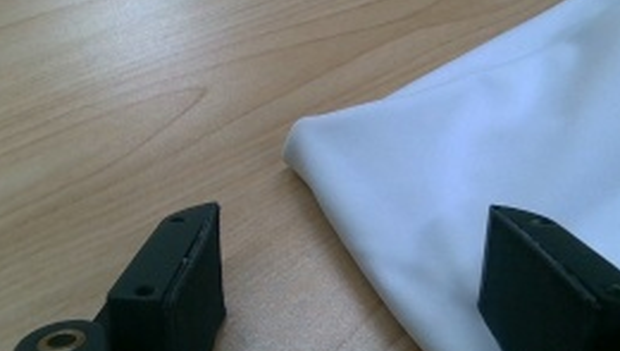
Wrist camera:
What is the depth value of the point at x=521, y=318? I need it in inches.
3.2

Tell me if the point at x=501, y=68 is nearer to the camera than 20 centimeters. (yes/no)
Yes.

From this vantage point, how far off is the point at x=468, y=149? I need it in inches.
4.6

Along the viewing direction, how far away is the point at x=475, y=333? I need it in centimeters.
8.8

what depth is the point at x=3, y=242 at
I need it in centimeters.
11.2

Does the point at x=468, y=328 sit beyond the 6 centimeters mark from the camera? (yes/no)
Yes.

